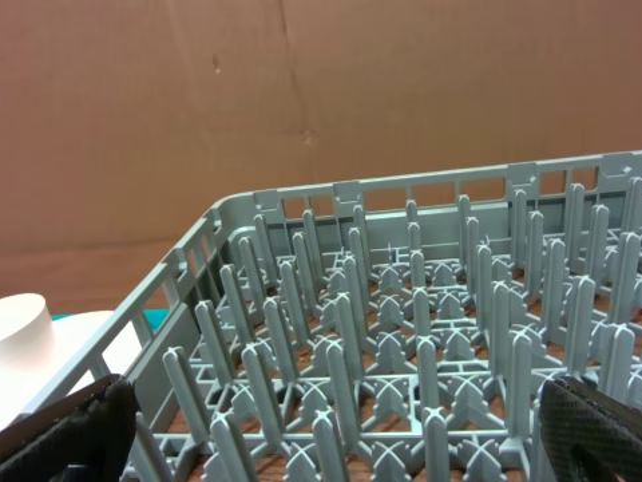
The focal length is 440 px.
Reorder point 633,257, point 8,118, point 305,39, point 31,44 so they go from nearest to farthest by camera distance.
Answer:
point 633,257 → point 305,39 → point 31,44 → point 8,118

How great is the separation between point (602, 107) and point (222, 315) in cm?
50.9

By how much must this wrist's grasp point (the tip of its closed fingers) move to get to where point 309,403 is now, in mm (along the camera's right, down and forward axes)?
(-11, 83, 219)

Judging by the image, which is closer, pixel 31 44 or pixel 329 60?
pixel 329 60

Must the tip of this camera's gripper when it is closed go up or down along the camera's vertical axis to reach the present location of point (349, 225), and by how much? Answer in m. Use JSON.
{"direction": "up", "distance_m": 0.052}

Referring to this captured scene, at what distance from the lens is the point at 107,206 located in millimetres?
695

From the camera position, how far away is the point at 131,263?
649 millimetres

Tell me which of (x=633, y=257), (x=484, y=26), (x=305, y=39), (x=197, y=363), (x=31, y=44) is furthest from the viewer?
(x=31, y=44)

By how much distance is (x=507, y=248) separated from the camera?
47.0 cm

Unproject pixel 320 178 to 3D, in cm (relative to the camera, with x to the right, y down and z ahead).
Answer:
(0.0, -8.8, 61.5)

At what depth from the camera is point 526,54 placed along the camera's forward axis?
0.51 metres

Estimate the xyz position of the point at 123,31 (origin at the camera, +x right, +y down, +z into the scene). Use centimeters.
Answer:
(-25.6, -27.3, 57.0)

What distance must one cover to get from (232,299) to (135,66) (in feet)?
1.26

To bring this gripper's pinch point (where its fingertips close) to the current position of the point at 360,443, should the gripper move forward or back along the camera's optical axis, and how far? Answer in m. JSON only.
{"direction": "forward", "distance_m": 0.187}

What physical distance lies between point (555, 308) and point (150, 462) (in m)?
0.31

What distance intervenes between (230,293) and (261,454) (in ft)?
0.48

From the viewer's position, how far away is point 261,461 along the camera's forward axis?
290 millimetres

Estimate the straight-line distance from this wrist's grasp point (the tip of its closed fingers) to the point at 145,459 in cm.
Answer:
22.4

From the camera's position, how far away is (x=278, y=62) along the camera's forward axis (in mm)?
554

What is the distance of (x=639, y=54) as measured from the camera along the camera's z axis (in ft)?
1.59

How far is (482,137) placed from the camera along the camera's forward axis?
554 millimetres

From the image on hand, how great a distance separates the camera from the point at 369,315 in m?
0.42

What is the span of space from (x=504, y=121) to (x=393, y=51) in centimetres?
16.6

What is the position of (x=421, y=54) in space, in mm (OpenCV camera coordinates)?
(124, -228, 522)

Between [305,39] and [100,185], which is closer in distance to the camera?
[305,39]

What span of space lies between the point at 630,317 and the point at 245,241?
0.35 metres

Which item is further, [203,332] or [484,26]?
[484,26]
